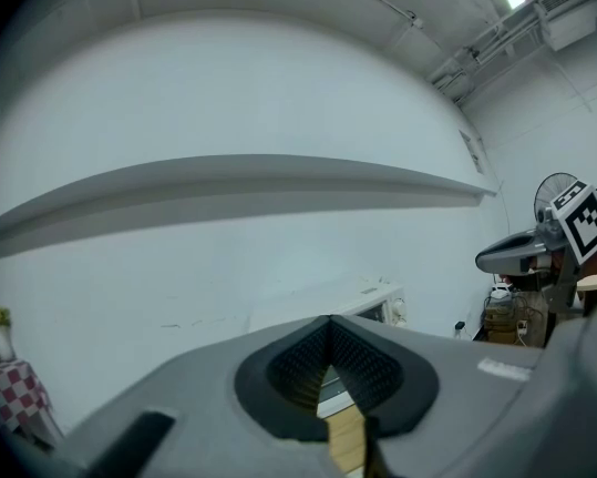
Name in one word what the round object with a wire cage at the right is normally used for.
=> Cooling
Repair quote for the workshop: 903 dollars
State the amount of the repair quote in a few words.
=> 903 dollars
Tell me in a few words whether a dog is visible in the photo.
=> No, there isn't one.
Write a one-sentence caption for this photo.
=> A wide-angle view from a gripper shows a white-walled room with a long ledge and a white appliance below it.
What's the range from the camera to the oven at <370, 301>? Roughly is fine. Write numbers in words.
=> three hundred ninety-six millimetres
